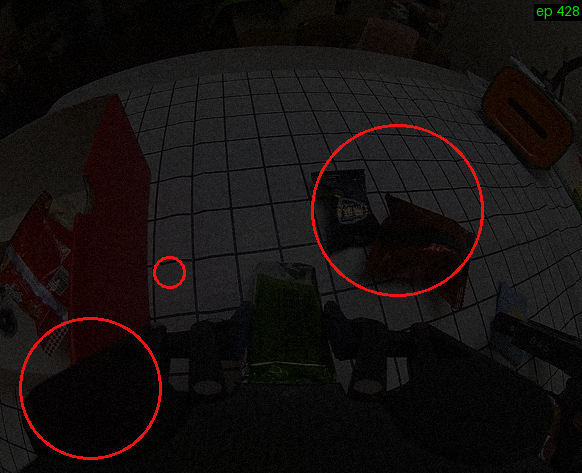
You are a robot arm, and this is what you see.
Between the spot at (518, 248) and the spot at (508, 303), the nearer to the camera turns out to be the spot at (508, 303).
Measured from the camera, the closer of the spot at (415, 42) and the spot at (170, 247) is the spot at (170, 247).
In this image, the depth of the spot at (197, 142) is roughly 284 mm.
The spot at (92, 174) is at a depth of 132 mm.
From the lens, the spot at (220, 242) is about 233 mm away.
